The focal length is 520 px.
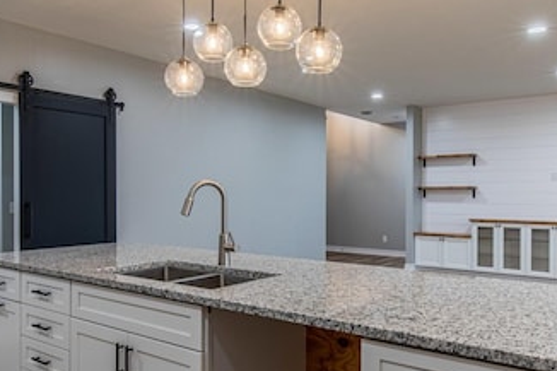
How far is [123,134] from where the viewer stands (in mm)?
5290

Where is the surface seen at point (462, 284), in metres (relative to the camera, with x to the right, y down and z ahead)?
(0.72, 0.39, 2.00)

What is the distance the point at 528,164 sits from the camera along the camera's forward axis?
7.31 m

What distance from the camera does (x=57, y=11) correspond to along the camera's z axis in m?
4.11

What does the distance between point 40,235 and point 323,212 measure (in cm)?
489

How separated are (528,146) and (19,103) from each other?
6.46m

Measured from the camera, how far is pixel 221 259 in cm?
249

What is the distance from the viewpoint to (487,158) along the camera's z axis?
7674 mm

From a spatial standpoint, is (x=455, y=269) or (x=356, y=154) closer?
(x=455, y=269)

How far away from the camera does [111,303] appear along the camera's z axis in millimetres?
2125

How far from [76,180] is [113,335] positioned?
289 cm

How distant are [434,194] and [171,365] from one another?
6.89 metres

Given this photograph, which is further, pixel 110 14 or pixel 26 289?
pixel 110 14

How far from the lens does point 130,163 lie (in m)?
5.34

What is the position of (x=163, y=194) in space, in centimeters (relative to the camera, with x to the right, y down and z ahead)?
(-125, 10, 566)

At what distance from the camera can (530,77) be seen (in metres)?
6.17

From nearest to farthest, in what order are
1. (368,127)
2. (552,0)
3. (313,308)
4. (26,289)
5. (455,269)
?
(313,308)
(26,289)
(552,0)
(455,269)
(368,127)

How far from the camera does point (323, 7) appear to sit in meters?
3.94

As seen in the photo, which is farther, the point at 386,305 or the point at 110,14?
the point at 110,14

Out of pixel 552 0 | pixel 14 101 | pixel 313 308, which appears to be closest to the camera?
pixel 313 308

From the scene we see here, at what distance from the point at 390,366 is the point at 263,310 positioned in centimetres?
44

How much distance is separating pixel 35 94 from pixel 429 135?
5.91 metres

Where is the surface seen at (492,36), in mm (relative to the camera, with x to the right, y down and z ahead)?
(1920, -1323, 4599)
